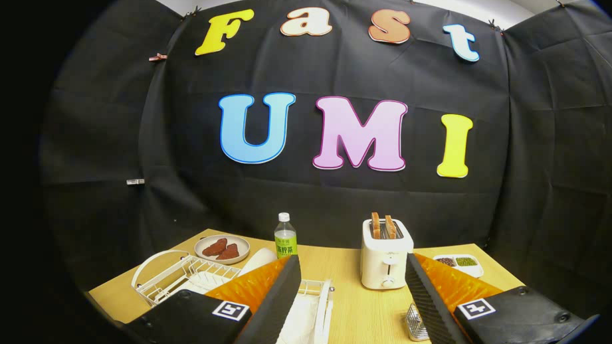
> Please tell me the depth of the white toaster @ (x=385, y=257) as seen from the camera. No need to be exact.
About 432 mm.
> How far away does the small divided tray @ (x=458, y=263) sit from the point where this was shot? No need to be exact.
The camera is 494 mm from the small divided tray @ (x=458, y=263).
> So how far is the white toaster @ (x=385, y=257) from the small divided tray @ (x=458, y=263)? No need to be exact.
Approximately 306 mm.
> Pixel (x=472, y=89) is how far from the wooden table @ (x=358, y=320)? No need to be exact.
It's about 1066 mm.
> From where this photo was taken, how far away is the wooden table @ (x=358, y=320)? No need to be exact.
Depth: 358 mm.
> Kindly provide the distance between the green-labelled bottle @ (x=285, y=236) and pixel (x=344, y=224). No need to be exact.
I get 324 mm.
